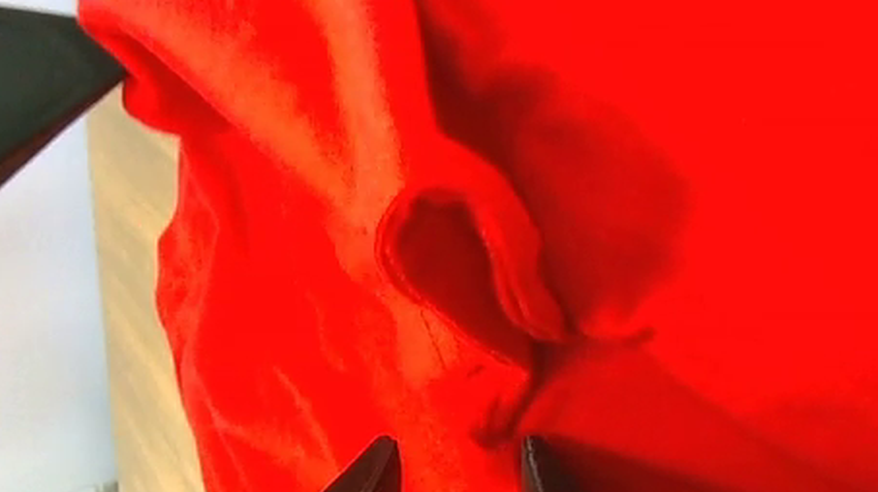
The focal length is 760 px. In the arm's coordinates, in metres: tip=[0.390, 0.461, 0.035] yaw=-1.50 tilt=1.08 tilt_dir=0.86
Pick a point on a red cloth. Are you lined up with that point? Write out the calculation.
Red cloth: at (793, 177)
Where the gripper would land if lowered vertically: (472, 451)
Error right in the image ≈ 0.063 m
Error up in the image ≈ 0.052 m
Image right, in the arm's axes = (cos(yaw), sin(yaw)) = (cos(-1.50), sin(-1.50)) = (0.071, -0.997)
Image up, in the arm's axes = (-sin(yaw), cos(yaw)) = (0.997, 0.071)
Move = error right * image right + error up * image up = 0.063 * (0.071, -0.997) + 0.052 * (0.997, 0.071) = (0.056, -0.059) m
New position = tip + move = (0.390, 0.461) + (0.056, -0.059) = (0.446, 0.402) m
Length of the move = sqrt(0.056^2 + (-0.059)^2) = 0.081 m
Lined up (within 0.02 m)? 0.081 >= 0.02, so no
